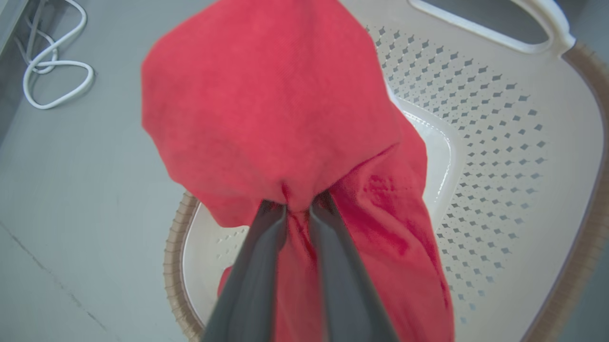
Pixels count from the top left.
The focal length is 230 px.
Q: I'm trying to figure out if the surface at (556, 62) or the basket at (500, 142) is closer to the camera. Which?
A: surface at (556, 62)
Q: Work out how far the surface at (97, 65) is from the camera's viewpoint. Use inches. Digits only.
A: 15.0
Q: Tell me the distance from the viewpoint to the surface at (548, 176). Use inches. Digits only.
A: 6.2
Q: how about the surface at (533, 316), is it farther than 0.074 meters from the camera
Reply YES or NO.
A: YES
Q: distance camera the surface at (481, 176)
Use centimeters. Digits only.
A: 22.7
